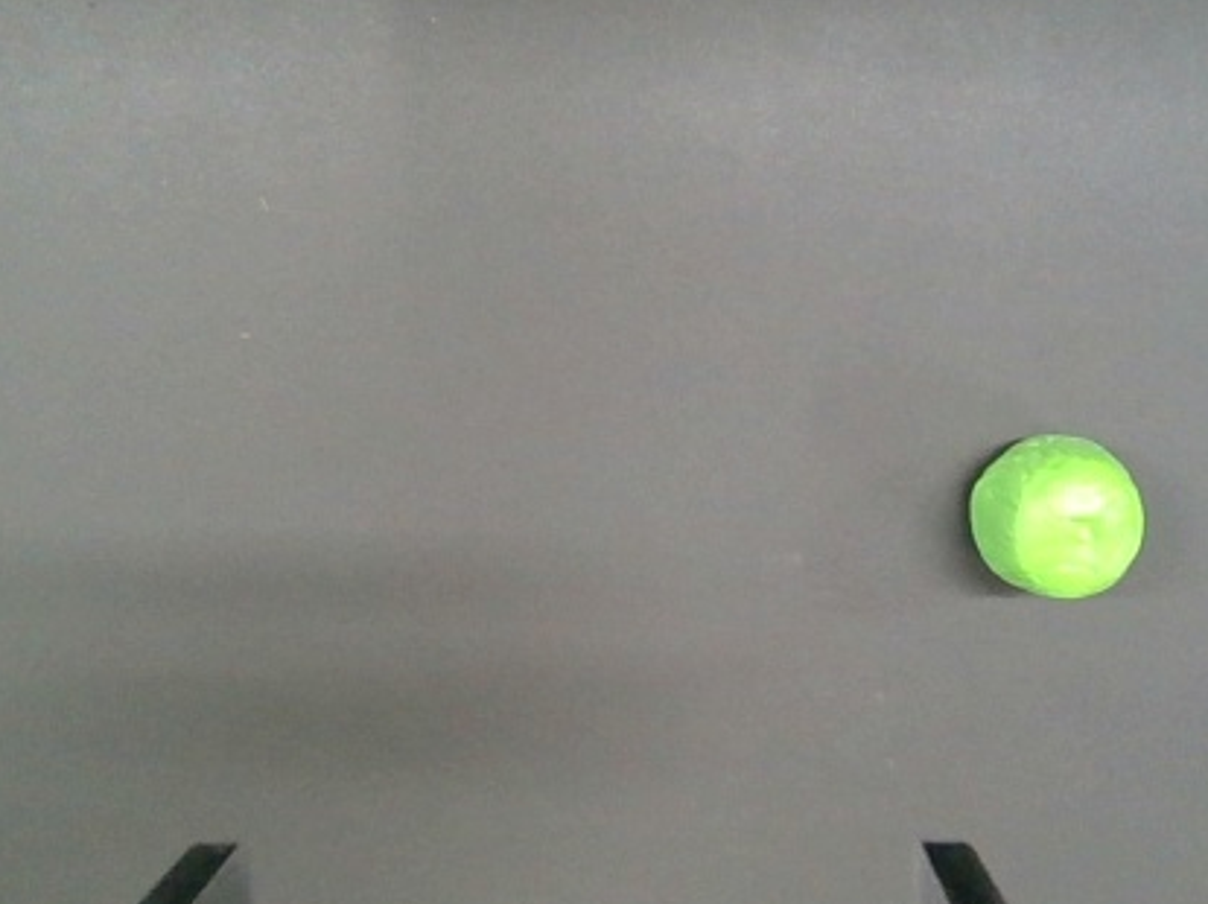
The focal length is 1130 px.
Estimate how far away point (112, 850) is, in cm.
60.5
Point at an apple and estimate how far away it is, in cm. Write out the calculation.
Location: (1057, 514)
Edges: (967, 517), (1145, 517)
Span in pixels = 1145 - 967 = 178 px
True span: about 7.9 cm
Depth = focal length * true span / span in pixels = 1130 * 7.9 / 178 = 50.2 cm
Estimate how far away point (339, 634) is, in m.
0.581
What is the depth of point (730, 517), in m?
0.569
